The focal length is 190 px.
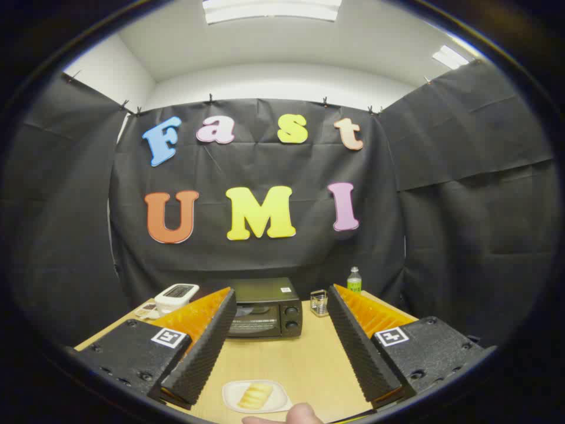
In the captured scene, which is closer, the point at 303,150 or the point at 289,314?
the point at 289,314

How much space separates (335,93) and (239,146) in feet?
3.35

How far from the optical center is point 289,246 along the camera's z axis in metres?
0.96

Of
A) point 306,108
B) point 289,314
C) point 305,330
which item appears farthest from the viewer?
point 306,108

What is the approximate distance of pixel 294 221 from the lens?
999 millimetres

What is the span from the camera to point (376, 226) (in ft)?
3.41

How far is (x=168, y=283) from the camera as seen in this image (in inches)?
31.23

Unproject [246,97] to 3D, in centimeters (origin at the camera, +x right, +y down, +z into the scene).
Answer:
(-25.6, -94.4, 110.1)

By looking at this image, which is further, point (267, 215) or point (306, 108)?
point (306, 108)

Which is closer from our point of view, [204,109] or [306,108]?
[204,109]

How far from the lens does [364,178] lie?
3.519 feet

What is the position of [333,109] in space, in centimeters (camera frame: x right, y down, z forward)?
(38.2, -88.9, 118.7)

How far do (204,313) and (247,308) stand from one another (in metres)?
0.45

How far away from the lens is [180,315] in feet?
0.29

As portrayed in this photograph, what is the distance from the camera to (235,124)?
3.395 feet

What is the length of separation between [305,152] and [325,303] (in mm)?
935

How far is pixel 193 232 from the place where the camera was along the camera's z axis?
0.88 meters

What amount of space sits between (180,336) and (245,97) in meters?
1.47

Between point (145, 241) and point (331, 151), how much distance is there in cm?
124.5

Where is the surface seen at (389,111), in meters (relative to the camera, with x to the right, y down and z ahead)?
(0.798, -0.868, 1.048)

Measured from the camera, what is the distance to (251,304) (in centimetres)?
48.4

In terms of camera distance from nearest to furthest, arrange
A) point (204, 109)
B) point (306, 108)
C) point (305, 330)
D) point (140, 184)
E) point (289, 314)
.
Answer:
point (289, 314)
point (305, 330)
point (140, 184)
point (204, 109)
point (306, 108)

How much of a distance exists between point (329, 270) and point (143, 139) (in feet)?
4.81
